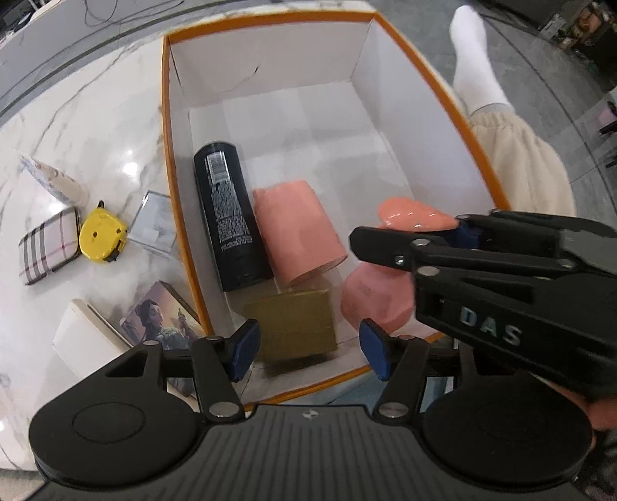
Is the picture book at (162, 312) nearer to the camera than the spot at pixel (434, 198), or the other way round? the picture book at (162, 312)
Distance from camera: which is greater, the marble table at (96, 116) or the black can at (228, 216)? the marble table
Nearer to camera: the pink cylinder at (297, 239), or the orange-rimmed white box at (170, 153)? the orange-rimmed white box
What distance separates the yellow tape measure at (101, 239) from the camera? around 8.4 inches
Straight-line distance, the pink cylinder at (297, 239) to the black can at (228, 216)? around 2.4 inches
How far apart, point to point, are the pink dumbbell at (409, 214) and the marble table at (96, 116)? around 15.1 inches
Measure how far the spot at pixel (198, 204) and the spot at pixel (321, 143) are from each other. around 5.7 inches
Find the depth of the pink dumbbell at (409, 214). around 5.3 inches
